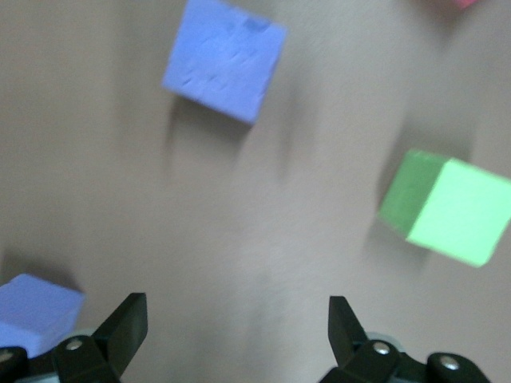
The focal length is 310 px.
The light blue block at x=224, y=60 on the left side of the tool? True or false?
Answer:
true
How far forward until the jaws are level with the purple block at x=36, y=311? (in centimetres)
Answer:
8.7
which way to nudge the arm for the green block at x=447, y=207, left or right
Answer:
right
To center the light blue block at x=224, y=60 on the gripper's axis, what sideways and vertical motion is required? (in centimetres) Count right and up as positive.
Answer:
(-1.0, 14.2)
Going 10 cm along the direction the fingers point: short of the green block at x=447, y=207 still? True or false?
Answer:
false
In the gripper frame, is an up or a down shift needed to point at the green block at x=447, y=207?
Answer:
up
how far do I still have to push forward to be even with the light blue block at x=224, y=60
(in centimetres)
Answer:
3.7
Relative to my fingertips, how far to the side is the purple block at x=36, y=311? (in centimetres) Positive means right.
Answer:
-17.4
